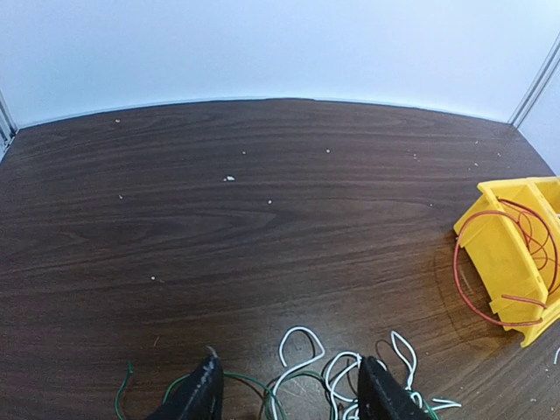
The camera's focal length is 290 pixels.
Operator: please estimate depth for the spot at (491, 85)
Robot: 53.2 centimetres
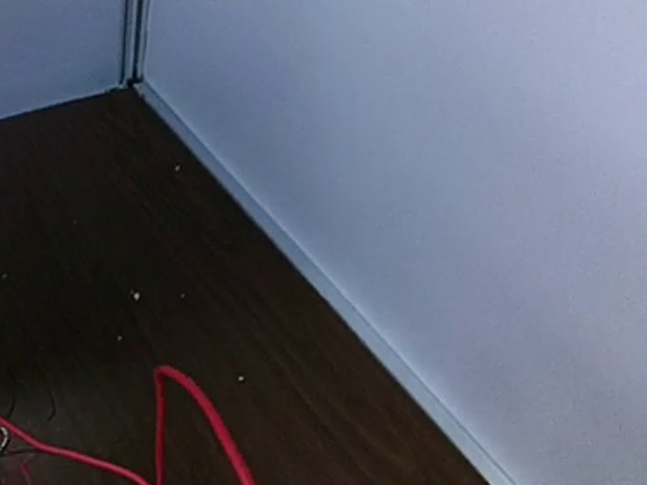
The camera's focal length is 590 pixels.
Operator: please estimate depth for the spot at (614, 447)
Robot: 44.7 centimetres
